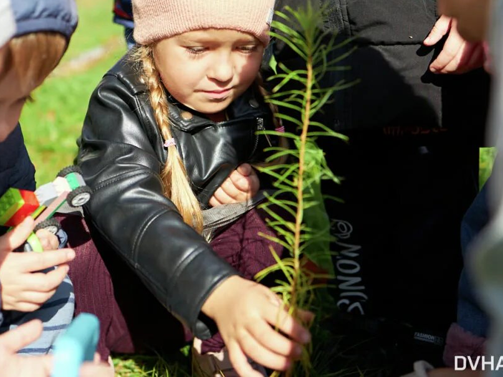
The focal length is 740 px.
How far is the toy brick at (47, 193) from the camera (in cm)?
212.5
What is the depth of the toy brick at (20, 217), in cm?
208.8
